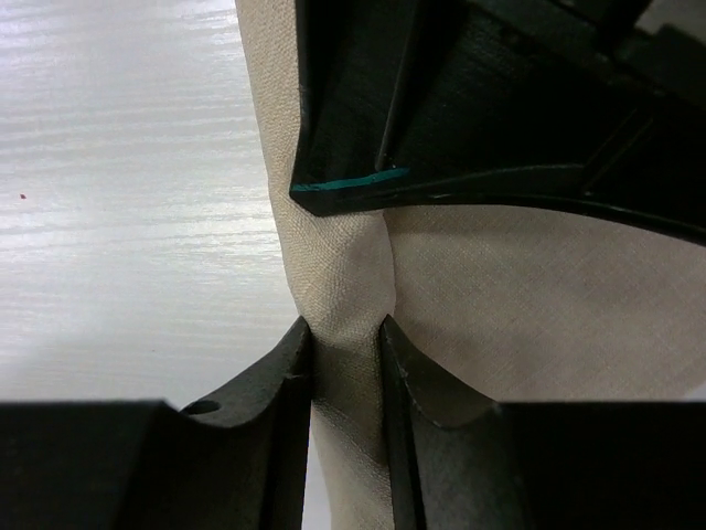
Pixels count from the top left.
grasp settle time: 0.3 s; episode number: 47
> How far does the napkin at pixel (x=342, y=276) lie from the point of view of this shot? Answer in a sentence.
I'd estimate 124 mm.
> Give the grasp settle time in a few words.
0.3 s
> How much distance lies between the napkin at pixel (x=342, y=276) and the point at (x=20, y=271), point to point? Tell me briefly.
143 mm or so.
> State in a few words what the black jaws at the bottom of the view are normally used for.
Gripping and holding objects
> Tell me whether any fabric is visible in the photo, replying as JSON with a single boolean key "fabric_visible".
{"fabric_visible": true}
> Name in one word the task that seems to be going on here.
Folding
